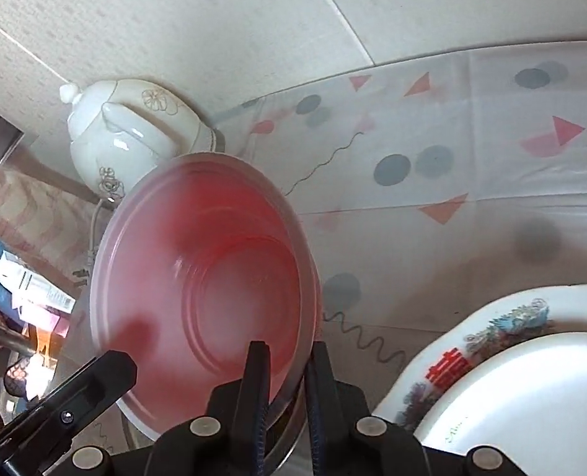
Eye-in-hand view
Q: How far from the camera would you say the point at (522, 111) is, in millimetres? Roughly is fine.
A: Approximately 240 mm
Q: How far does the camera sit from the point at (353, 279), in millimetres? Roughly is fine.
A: Approximately 259 mm
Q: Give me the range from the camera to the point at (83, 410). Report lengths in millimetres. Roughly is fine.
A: Approximately 121 mm
